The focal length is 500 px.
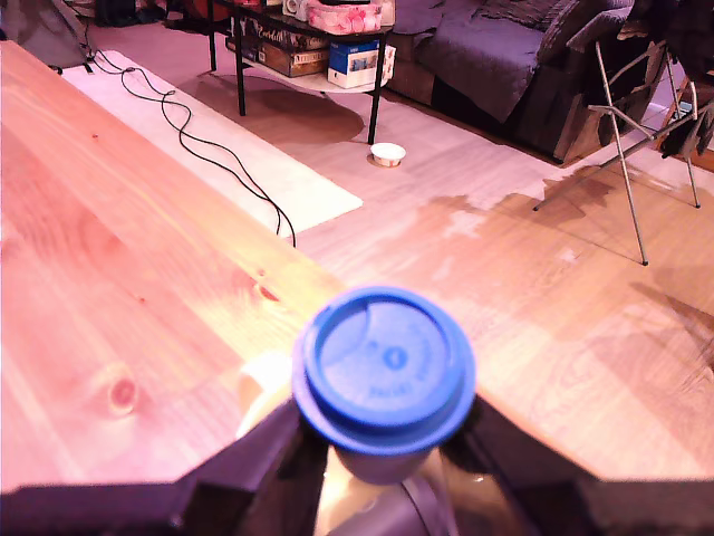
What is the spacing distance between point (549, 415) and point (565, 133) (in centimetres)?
140.3

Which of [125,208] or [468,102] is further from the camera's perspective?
[468,102]

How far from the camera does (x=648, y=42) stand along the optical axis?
5.278ft

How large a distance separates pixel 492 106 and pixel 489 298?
1.184 metres

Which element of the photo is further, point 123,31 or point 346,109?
point 123,31

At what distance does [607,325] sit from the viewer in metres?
1.412

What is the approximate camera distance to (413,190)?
1.889m

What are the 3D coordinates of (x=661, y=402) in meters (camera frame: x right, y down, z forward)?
(0.721, 0.313, 1.216)

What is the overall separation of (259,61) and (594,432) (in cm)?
186.6

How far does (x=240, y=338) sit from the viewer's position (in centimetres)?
27.9

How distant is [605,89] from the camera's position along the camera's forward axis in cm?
154.6

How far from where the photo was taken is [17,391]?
0.790ft

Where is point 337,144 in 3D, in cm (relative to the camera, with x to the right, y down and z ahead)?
(-9.6, -53.6, 211.5)

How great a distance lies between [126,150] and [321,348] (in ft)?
1.310

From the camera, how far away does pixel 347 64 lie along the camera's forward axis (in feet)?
6.401

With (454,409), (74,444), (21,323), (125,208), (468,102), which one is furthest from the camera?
(468,102)

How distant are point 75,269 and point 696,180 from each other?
2550mm

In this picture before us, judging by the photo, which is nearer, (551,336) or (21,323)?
(21,323)

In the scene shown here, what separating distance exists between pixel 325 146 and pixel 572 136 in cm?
104.3

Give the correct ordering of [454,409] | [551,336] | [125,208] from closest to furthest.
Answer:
[454,409] < [125,208] < [551,336]

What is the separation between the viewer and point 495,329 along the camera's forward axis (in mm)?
1345

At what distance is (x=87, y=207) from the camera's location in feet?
1.184

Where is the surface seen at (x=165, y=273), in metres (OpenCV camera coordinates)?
(-0.122, 0.000, 0.315)
